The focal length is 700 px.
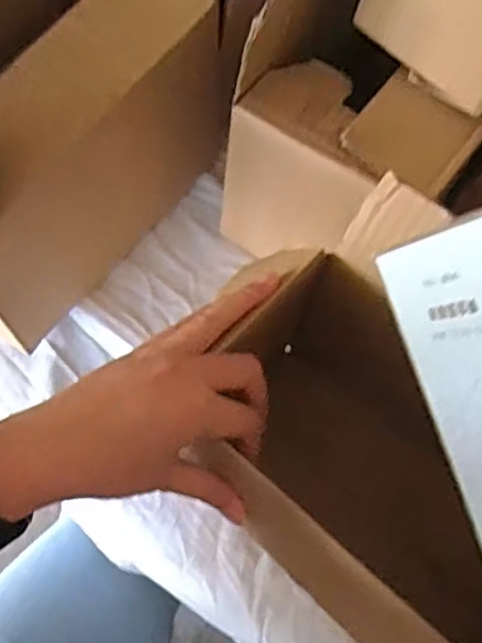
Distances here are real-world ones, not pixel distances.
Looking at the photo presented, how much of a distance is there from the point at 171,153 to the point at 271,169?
0.10m

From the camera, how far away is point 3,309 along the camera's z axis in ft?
1.50

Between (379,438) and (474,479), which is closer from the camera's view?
(474,479)

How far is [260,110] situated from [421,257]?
198 mm

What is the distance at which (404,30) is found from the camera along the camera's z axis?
422 mm

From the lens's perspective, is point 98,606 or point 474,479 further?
point 98,606

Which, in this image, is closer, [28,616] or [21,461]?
[21,461]

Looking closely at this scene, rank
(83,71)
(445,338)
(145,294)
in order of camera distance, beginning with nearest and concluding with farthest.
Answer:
(445,338)
(83,71)
(145,294)

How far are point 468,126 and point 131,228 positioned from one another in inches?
9.78

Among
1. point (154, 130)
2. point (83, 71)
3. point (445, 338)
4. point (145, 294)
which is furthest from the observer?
point (145, 294)

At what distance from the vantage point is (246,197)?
51.1 centimetres

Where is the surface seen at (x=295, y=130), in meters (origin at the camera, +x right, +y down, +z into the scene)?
(0.031, -0.115, 0.442)

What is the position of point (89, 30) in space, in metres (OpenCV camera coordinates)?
(-0.094, -0.177, 0.436)

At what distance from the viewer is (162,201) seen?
570mm

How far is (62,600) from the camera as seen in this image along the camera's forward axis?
1.860 ft

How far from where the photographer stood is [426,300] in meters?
0.29

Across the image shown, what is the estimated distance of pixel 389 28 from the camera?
0.43m

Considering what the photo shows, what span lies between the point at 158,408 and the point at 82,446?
0.134 feet

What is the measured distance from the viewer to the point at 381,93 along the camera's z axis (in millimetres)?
440

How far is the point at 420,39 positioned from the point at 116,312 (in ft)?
0.95

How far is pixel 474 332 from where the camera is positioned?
27.3 cm

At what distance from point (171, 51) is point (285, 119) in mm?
82

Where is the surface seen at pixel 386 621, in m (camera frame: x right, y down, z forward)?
(0.073, 0.151, 0.353)
